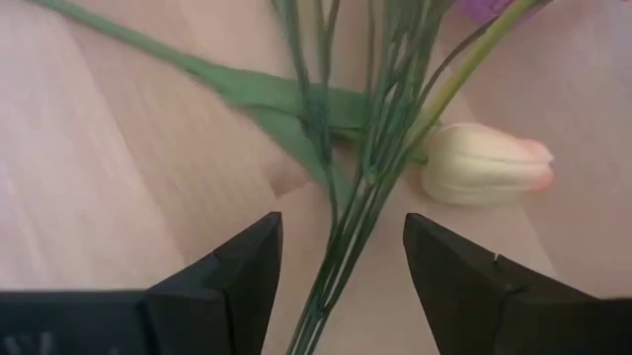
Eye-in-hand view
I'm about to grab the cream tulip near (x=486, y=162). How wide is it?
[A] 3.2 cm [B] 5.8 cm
[A] 3.2 cm
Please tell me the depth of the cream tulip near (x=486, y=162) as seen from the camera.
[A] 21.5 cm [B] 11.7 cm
[B] 11.7 cm
